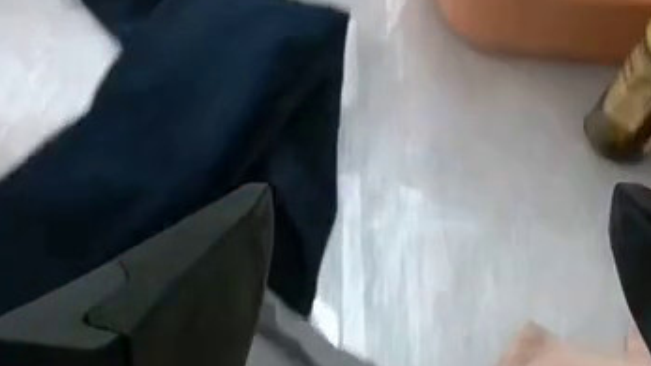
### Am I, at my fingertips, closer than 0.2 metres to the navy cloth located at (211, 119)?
No

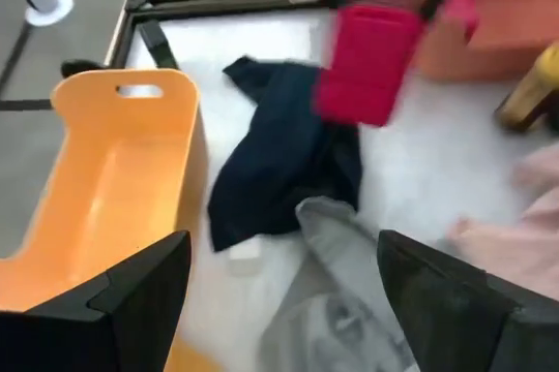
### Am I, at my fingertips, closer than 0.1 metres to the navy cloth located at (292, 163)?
No

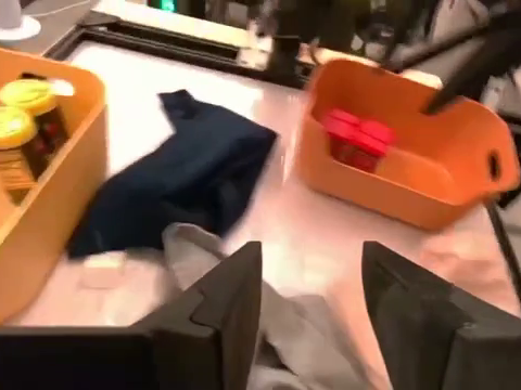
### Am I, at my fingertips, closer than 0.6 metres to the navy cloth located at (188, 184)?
Yes

